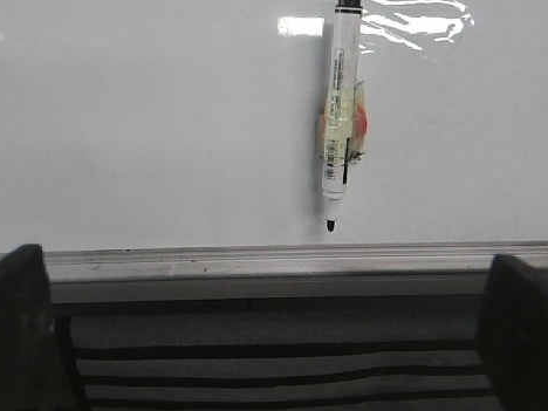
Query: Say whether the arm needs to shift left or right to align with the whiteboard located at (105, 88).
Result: Left
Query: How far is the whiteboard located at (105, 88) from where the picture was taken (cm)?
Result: 34.2 centimetres
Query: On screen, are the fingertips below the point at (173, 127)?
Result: Yes
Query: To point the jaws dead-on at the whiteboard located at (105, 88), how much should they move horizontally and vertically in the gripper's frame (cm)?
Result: Left by 9.3 centimetres, then down by 2.7 centimetres
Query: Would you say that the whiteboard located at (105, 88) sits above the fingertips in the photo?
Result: Yes
